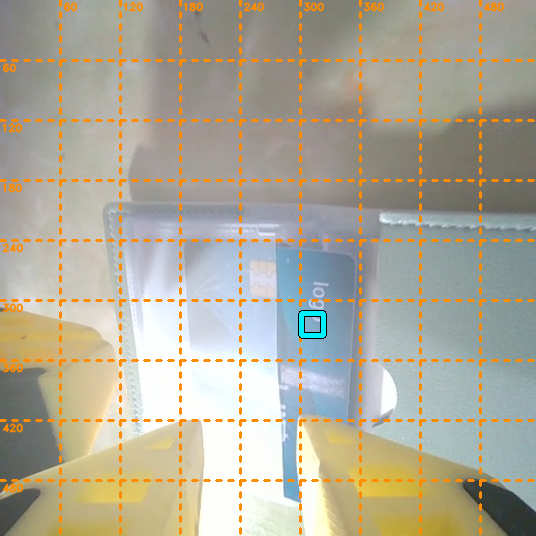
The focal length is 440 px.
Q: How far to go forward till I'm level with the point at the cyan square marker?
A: 3.8 cm
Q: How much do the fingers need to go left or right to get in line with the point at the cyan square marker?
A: Right: 1.8 cm
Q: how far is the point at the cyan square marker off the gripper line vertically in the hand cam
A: Up: 0.5 cm
